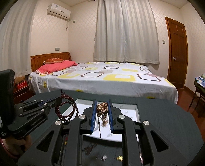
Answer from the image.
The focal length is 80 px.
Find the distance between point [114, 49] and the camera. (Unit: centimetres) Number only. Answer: 176.4
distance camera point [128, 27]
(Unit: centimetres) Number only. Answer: 145.4
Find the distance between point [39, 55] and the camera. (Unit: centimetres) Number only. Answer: 121.1
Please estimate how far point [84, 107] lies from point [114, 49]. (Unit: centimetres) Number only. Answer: 168.6
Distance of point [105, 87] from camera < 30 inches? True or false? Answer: True
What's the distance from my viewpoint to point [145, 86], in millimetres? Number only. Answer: 500
